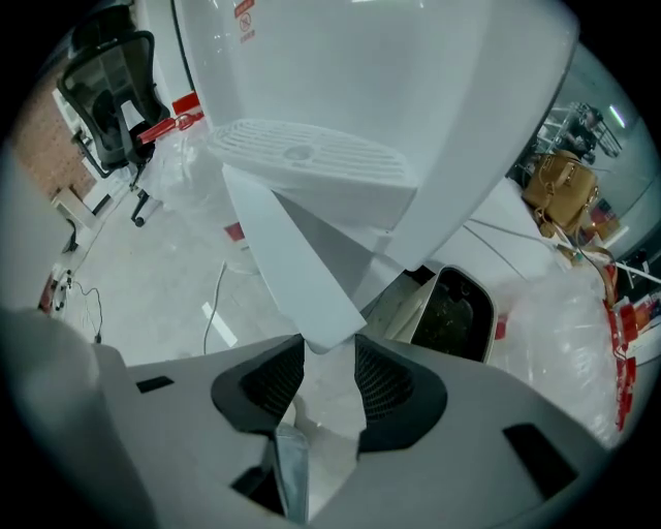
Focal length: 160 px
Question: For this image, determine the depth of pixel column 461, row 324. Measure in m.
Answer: 0.315 meters.

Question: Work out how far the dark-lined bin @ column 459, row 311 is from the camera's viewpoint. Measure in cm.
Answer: 33.0 centimeters.

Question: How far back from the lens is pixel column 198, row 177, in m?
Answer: 0.213 meters.

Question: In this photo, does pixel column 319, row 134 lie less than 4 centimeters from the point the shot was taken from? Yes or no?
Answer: No.

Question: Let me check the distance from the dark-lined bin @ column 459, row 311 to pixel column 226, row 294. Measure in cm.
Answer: 72.3 centimeters.

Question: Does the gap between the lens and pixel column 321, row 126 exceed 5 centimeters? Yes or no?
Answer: Yes.

